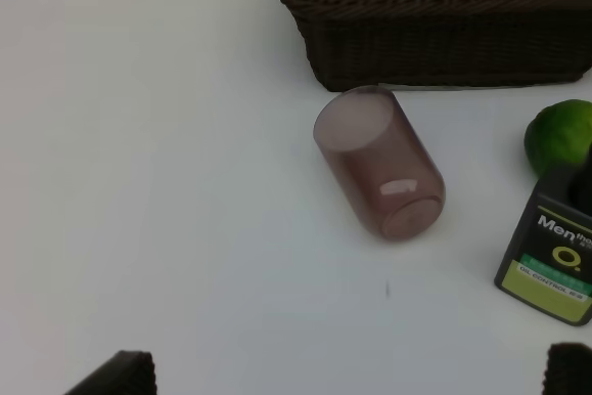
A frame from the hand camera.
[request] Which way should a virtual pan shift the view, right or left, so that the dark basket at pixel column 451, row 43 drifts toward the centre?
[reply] right
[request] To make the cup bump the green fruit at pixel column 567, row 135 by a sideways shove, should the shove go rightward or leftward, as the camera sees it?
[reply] rightward
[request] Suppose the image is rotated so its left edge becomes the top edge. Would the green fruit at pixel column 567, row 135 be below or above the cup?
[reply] below
